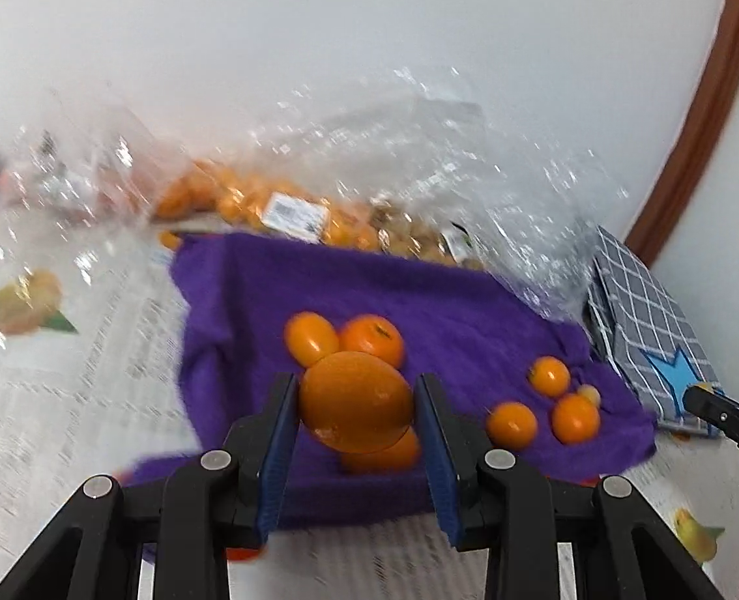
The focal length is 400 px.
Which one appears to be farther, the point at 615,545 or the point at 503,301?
the point at 503,301

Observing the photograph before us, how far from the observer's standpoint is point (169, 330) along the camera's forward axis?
0.793 feet

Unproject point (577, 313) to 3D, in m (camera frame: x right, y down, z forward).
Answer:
(0.207, 0.015, 0.362)

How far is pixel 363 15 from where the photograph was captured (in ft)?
1.164

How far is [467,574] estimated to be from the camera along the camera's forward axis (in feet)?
0.564

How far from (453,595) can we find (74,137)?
0.413 meters

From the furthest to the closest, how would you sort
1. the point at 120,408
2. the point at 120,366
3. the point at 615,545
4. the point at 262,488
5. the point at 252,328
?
1. the point at 252,328
2. the point at 120,366
3. the point at 120,408
4. the point at 262,488
5. the point at 615,545

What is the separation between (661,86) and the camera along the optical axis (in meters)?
0.468

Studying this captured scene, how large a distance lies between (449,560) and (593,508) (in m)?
0.143

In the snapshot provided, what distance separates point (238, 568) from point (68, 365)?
5.89 inches

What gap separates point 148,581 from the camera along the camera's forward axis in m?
0.116

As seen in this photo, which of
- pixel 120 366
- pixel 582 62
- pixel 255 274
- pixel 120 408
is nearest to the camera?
pixel 120 408

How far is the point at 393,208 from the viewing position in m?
0.428

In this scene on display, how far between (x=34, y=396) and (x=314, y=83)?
396 millimetres

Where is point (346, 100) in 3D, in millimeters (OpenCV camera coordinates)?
(-24, -219, 402)

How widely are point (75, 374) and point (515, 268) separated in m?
0.397

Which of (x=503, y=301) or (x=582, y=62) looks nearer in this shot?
(x=503, y=301)

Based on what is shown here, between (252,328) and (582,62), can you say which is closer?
(252,328)

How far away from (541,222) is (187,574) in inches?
17.16

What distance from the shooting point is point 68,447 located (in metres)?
0.149

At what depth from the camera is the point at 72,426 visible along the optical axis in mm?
159

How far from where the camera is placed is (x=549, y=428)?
0.900 feet

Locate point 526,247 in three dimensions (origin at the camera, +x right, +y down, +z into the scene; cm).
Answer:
(17.2, -5.5, 41.2)
